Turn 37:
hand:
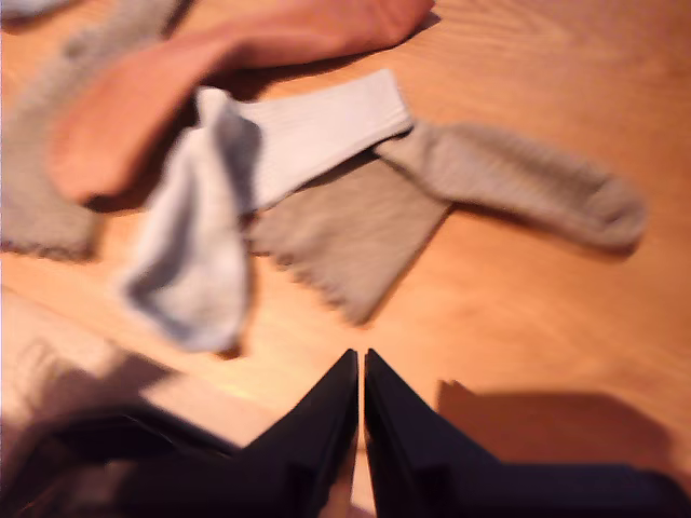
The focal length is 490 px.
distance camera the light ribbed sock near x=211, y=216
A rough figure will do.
25 cm

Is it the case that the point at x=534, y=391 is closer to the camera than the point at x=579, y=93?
yes

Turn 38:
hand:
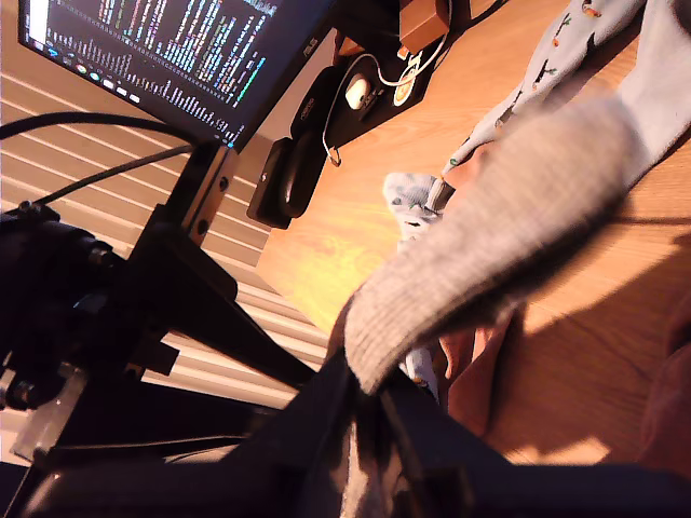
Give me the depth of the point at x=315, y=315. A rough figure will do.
67 cm

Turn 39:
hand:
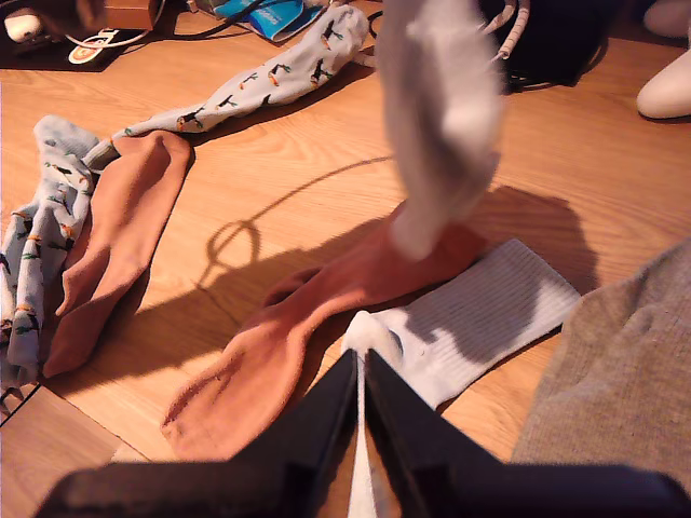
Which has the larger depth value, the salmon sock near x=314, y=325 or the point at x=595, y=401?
the salmon sock near x=314, y=325

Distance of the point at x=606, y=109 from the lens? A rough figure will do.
42 cm

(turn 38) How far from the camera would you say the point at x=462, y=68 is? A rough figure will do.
55 cm

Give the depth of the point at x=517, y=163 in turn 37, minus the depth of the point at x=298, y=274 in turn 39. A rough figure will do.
-9 cm

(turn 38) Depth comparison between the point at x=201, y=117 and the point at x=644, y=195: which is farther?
the point at x=201, y=117

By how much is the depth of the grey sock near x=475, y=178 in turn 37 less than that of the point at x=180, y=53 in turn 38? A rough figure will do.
44 cm

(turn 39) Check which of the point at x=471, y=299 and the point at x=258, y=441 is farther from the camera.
the point at x=471, y=299

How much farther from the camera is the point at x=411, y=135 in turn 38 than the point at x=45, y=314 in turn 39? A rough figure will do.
23 cm

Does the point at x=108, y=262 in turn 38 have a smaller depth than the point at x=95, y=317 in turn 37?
yes

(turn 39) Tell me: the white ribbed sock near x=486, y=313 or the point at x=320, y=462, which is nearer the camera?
the point at x=320, y=462

